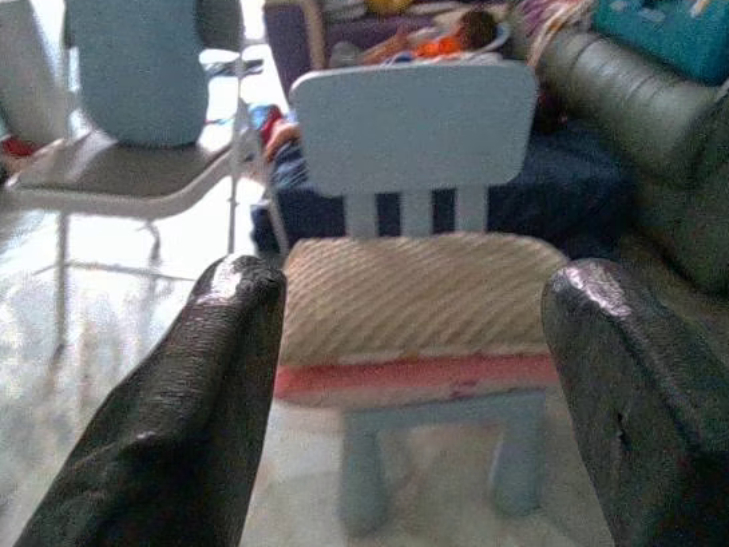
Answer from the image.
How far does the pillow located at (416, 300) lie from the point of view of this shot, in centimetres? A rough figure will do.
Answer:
70
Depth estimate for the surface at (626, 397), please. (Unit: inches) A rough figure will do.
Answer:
3
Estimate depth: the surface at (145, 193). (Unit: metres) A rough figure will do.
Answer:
0.96
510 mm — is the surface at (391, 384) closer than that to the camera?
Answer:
no
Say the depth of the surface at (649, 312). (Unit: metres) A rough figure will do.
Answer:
0.08
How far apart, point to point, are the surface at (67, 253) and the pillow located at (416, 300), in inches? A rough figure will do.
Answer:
35
